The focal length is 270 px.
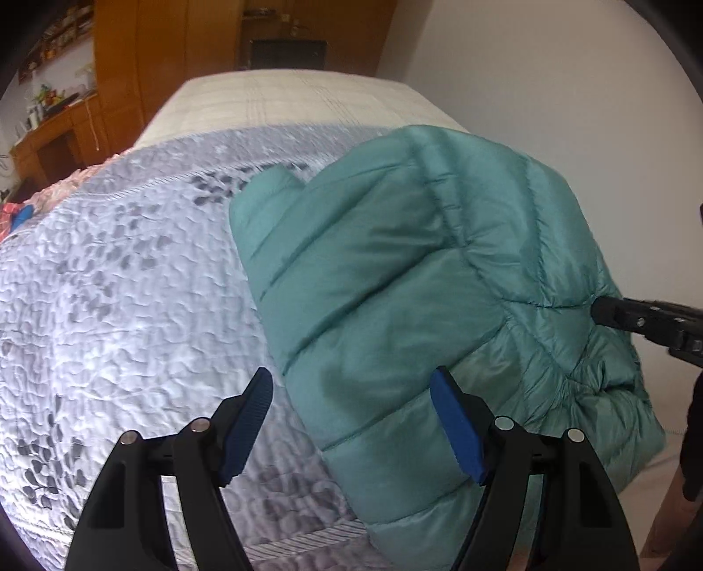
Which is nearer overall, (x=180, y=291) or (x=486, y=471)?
(x=486, y=471)

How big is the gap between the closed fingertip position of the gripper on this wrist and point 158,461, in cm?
9.7

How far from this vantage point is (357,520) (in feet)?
0.554

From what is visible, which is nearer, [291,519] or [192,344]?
[291,519]

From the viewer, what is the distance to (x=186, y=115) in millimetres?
444

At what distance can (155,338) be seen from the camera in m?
0.211

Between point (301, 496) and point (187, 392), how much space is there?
0.132 meters

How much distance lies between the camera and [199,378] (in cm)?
20.5

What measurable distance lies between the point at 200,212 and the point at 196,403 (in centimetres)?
23.8

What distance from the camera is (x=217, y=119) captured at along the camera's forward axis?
0.437 metres

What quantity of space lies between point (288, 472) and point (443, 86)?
198.1cm

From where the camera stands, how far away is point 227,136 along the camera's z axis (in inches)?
15.72

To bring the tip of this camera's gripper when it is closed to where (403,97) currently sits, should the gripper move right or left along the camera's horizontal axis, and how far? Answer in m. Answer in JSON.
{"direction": "right", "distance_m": 0.179}

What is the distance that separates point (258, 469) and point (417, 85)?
88.56 inches

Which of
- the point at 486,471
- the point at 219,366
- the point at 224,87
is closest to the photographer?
the point at 486,471

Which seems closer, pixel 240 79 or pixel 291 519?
pixel 291 519

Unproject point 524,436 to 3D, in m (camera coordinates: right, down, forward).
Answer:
(0.053, 0.043, 0.062)

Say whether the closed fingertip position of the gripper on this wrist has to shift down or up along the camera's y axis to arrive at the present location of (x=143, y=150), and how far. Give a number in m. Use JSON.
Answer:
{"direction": "up", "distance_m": 0.310}

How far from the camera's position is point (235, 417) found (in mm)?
74

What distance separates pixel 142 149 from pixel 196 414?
48.6cm

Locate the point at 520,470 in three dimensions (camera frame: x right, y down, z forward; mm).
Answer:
(44, 46, 49)

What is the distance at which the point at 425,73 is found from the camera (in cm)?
138.9

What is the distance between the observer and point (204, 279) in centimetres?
25.6

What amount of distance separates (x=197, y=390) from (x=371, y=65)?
2.876m

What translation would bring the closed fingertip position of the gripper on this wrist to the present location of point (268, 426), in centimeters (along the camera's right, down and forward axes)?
(-6.9, 7.3, 6.8)

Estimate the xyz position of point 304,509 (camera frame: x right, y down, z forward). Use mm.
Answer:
(-38, 173, 166)

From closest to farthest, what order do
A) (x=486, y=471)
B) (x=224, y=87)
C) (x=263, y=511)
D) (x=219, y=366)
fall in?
(x=486, y=471)
(x=263, y=511)
(x=219, y=366)
(x=224, y=87)
